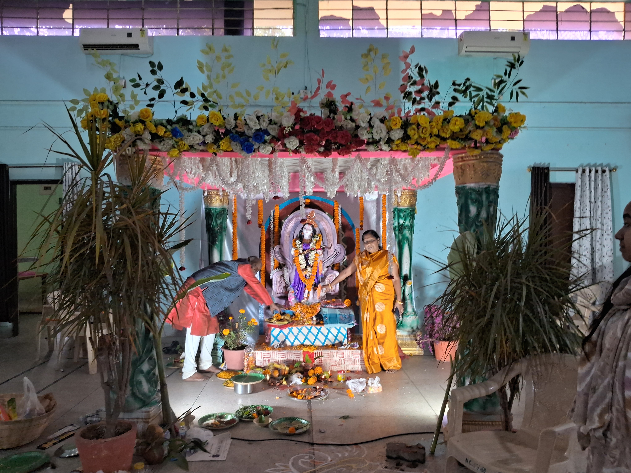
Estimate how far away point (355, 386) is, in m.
4.388
